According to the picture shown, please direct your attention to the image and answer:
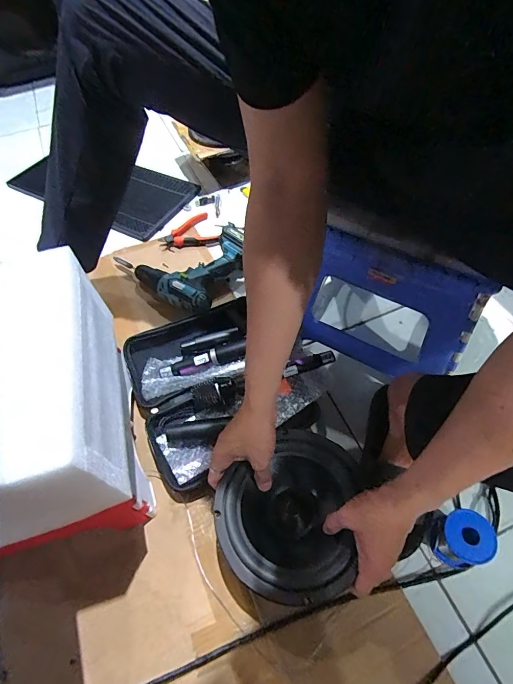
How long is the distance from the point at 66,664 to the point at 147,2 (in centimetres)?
82.6

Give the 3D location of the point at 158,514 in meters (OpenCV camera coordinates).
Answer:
(-0.151, 0.264, 0.570)

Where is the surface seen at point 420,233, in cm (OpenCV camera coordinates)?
(20.2, -13.3, 45.8)

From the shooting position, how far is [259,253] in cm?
41.0

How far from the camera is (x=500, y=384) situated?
11.86 inches

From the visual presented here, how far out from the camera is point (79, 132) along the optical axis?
54.5cm

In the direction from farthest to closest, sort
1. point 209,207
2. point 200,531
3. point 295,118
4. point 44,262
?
1. point 44,262
2. point 209,207
3. point 200,531
4. point 295,118

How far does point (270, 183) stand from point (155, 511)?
0.50 m

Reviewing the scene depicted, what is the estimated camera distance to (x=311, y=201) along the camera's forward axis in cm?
39.1

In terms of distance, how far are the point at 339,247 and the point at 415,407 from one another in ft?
0.81

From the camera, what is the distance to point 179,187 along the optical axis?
3.299ft

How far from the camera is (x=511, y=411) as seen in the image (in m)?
0.29

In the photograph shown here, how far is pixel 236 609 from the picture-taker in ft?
1.64

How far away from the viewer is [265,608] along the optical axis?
19.62 inches

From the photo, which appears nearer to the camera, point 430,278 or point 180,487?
point 430,278

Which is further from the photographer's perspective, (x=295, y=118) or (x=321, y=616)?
(x=321, y=616)

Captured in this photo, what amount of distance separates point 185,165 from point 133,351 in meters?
0.71

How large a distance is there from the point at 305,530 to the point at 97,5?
70.8 cm

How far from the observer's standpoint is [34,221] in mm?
1443

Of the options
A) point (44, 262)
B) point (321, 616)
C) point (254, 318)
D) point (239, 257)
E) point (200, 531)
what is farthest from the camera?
point (44, 262)

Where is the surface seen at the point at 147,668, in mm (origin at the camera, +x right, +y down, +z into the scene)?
(-137, 414, 471)

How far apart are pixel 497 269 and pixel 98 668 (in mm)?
680

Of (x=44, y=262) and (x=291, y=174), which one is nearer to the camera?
(x=291, y=174)
